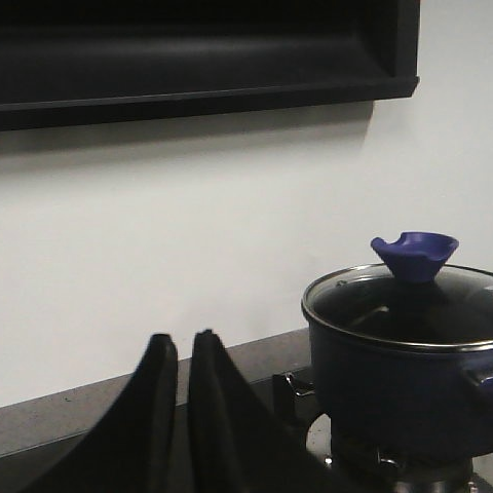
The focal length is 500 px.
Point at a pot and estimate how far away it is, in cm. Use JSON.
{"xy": [411, 331], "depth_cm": 34.2}
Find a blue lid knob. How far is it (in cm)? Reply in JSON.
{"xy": [415, 257], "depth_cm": 37.4}
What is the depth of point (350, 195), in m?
0.70
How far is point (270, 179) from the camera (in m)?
0.65
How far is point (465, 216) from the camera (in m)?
0.78
